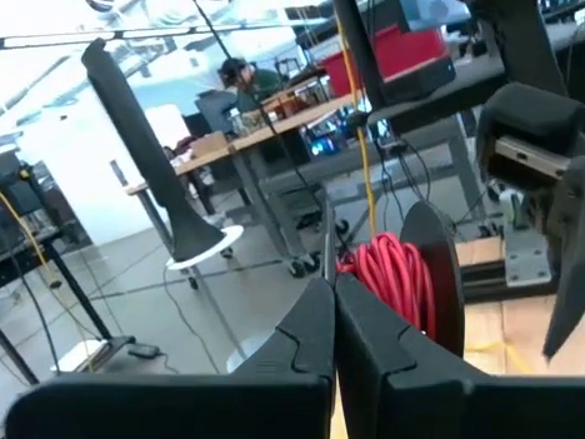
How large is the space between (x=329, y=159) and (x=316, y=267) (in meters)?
0.744

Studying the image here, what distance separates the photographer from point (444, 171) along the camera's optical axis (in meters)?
2.135

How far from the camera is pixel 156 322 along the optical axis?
3037 mm

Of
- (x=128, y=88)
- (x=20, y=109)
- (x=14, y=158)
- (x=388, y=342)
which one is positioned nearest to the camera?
(x=388, y=342)

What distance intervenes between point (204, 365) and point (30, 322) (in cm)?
208.7

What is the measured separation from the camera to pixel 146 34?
15.618 feet

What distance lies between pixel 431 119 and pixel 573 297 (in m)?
0.754

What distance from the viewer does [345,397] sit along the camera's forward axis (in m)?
0.086

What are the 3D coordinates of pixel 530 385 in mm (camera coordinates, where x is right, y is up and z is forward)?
(21, -14, 34)

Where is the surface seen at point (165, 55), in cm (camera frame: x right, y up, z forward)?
(-153.8, 198.9, 492.8)

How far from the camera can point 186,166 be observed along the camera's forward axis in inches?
107.76

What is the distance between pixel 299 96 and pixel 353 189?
0.700 meters

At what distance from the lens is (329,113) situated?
221.8cm

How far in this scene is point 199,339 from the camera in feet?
8.161

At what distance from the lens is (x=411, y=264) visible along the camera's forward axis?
0.127 meters

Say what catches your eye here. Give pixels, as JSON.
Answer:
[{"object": "red cord", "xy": [386, 275]}]

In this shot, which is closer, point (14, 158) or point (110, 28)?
point (14, 158)

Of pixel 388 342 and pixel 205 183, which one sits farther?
pixel 205 183
